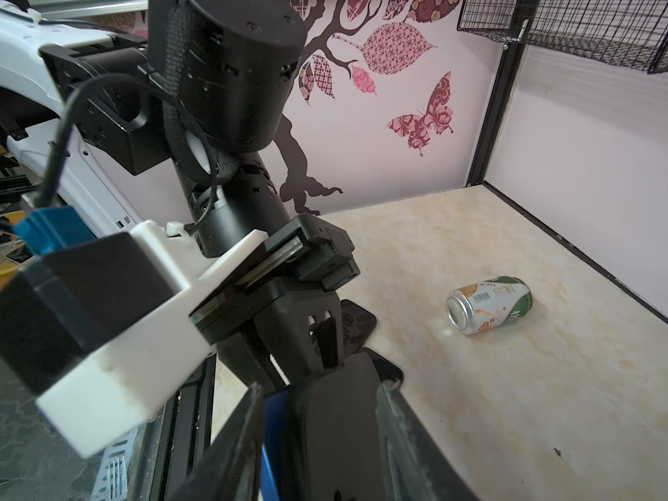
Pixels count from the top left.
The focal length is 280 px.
How far is the point at <457, 115> from where the picture was taken? No need to be exact. The point at <457, 115> lies at roughly 29 inches from the camera.
What's the range from the camera to the point at <11, 350>? No need to be exact. The point at <11, 350> has a depth from the camera of 3 inches.
Quick sanity check: the point at <515, 201> more than 56 inches out from the camera? No.
Range to the point at <611, 446>? No need to be exact. From the viewpoint of this photo, the point at <611, 446> is 14 inches away.
From the camera's viewpoint, is the point at <602, 477> closer in than the point at <29, 299>? No.
